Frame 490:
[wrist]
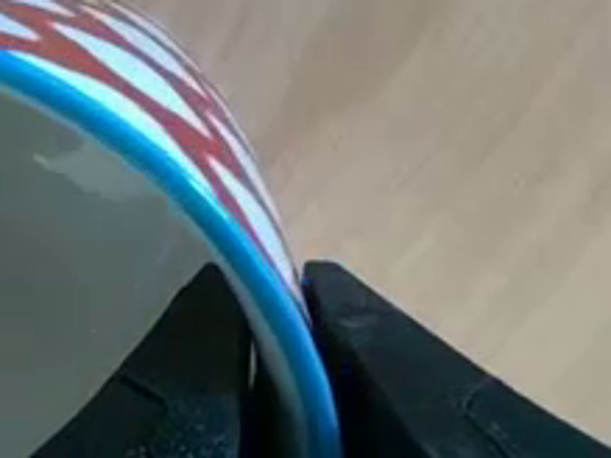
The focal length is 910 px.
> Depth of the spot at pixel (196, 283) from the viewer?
9.8 centimetres
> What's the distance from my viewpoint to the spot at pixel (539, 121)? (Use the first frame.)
17.1 centimetres
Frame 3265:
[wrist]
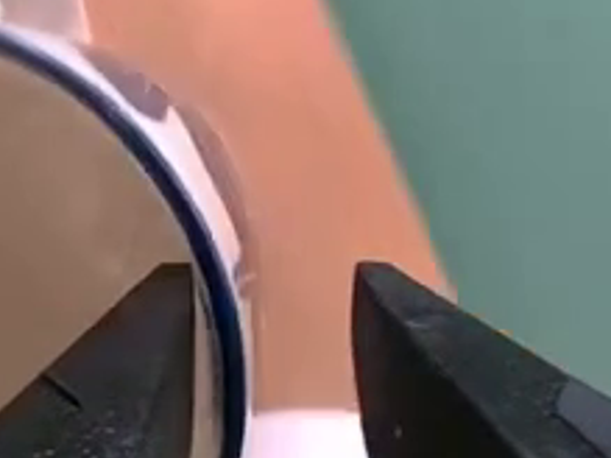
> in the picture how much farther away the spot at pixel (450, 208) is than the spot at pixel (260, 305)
14.7 centimetres
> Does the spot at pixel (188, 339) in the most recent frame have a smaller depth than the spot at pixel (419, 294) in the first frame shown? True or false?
true
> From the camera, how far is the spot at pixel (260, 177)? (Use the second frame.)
20.3 centimetres
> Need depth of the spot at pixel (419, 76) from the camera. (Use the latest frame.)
34.6 centimetres
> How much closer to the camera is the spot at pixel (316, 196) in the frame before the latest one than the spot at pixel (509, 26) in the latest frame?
16.4 centimetres
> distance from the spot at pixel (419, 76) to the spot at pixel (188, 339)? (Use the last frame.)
27.1 centimetres
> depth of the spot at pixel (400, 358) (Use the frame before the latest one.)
8.0 centimetres
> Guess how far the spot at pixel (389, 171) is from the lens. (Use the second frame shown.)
20.4 centimetres
